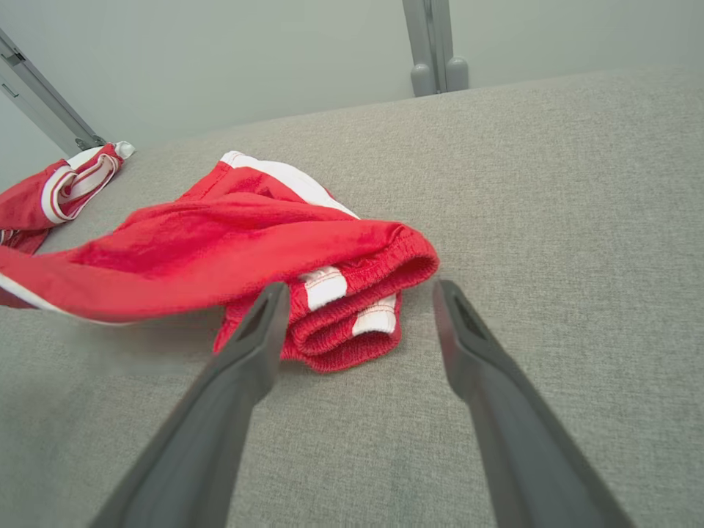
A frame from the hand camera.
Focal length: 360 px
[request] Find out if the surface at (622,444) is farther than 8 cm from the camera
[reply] Yes
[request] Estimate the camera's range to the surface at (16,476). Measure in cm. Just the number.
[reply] 26.8
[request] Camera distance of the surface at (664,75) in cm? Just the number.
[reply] 30.5
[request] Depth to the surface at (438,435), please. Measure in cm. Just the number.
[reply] 18.8
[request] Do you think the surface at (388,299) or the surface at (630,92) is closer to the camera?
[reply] surface at (388,299)
